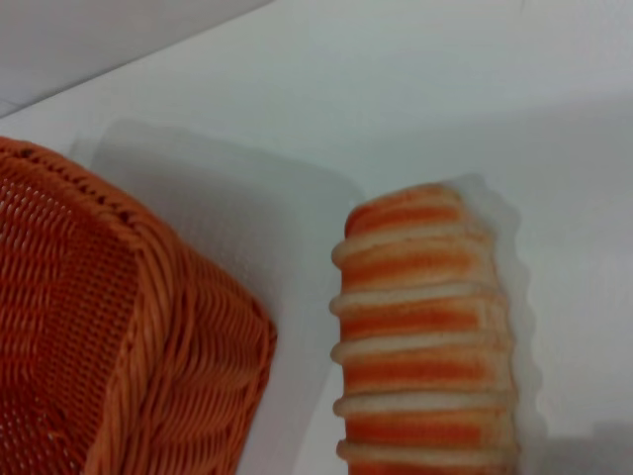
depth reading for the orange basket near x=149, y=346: 20.0 cm
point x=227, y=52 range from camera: 36.8 cm
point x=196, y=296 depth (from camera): 22.3 cm
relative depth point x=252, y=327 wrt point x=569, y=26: 4.6 cm
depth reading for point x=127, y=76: 45.1 cm
